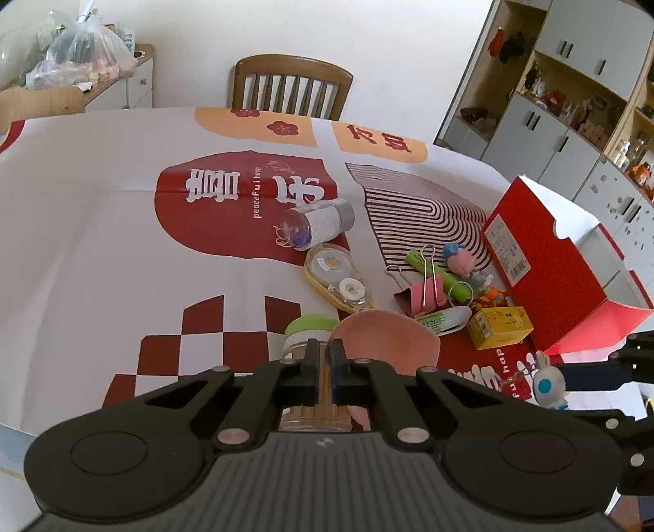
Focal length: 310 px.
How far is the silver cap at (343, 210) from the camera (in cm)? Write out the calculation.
Physical span ≈ 3.4 cm
Opposite edges: (340, 198), (349, 229)
Span in the image = √((349 - 340)² + (229 - 198)²) = 32 px
Distance from the camera = focal length · physical span / span in the image = 310 · 3.4 / 32 = 32.9 cm
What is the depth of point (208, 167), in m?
0.35
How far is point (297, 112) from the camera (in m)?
1.13
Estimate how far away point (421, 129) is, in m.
1.30
